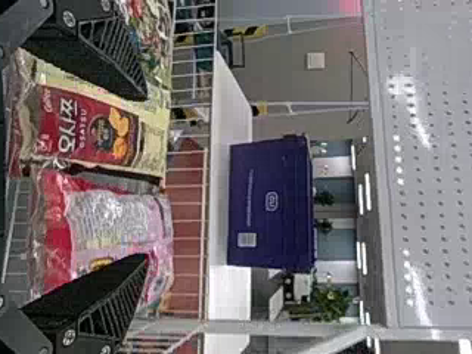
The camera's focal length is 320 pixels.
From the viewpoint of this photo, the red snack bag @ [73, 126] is 0.302 metres away.
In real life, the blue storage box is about 0.495 metres long.
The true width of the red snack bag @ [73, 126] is 0.063 metres.
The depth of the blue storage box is 1.245 metres.
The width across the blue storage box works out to 0.331 metres.
